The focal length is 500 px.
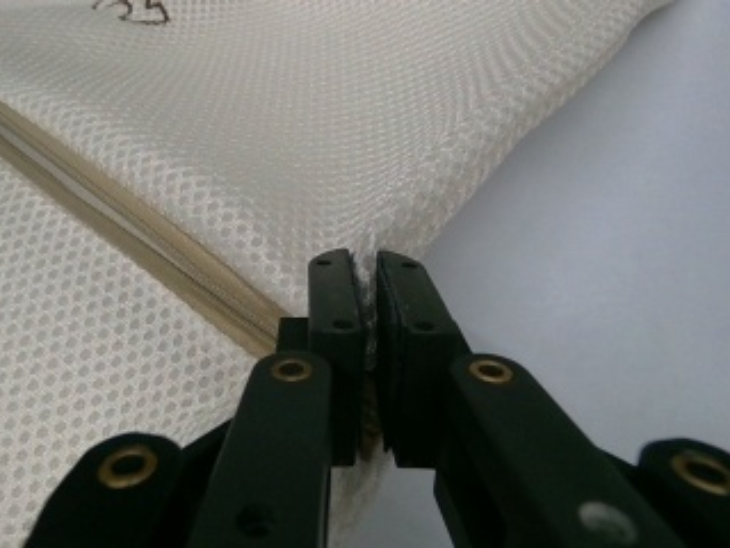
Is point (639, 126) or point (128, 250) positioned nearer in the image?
point (128, 250)

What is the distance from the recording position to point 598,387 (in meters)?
0.141

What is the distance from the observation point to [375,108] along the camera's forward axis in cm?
18.1

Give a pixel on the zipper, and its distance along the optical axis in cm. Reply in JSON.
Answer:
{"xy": [99, 206], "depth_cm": 12.7}

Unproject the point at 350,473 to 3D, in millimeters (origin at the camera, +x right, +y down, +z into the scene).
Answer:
(-3, 34, 84)

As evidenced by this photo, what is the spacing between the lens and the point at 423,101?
181mm

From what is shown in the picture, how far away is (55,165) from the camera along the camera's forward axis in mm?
135

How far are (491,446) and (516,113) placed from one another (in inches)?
5.08

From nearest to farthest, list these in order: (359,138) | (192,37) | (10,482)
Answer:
(10,482), (359,138), (192,37)

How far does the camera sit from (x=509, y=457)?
0.056 meters

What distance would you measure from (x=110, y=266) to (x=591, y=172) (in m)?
0.157

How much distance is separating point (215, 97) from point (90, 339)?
107 millimetres

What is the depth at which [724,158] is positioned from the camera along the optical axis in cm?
18.4

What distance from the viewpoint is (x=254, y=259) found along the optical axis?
0.368 ft

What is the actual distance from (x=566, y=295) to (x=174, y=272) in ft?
0.371

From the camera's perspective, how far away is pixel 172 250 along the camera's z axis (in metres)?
0.117

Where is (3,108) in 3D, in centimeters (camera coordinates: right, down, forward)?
(-11.4, -5.2, 14.5)

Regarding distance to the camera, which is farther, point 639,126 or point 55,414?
point 639,126
